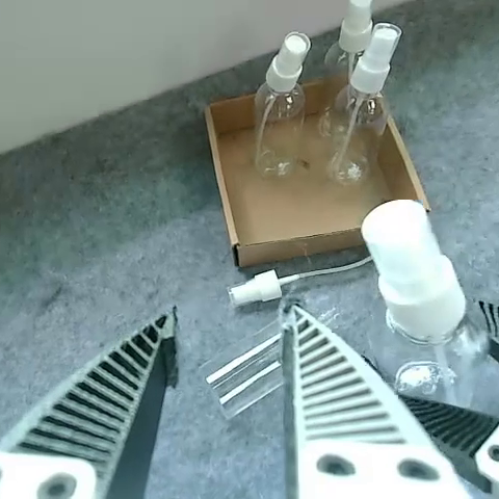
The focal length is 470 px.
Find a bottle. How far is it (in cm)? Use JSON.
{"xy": [280, 96], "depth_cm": 36.4}
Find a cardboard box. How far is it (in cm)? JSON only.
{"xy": [300, 213], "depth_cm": 40.7}
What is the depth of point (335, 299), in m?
0.37
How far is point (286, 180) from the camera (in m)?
0.42
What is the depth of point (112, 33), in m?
0.44
